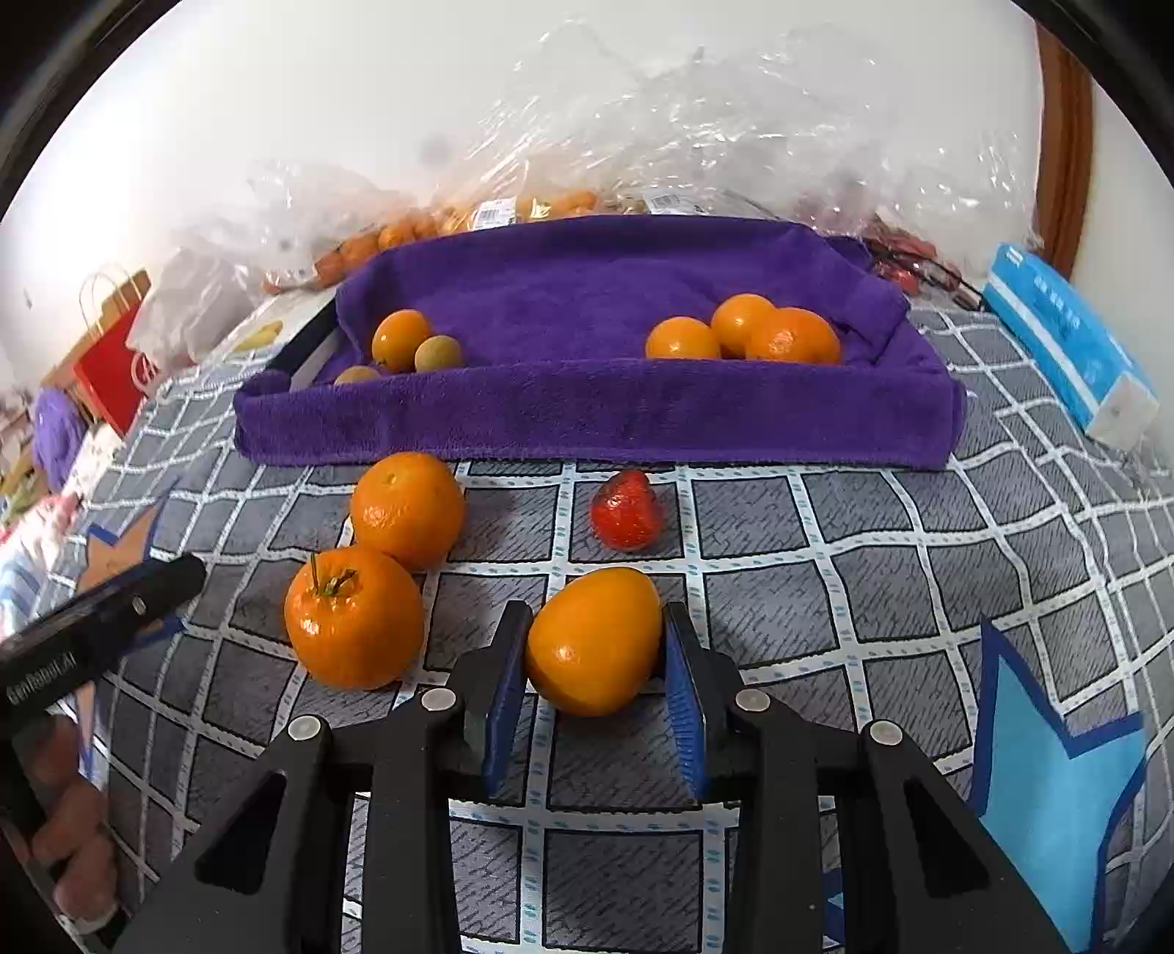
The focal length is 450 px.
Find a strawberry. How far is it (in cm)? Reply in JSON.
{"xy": [625, 510], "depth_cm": 13.1}
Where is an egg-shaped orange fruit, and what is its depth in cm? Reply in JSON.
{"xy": [593, 640], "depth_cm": 9.8}
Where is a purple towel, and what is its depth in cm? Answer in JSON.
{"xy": [587, 418], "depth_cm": 15.7}
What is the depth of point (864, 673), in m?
0.103
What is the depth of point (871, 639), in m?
0.110
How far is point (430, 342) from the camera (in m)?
0.197
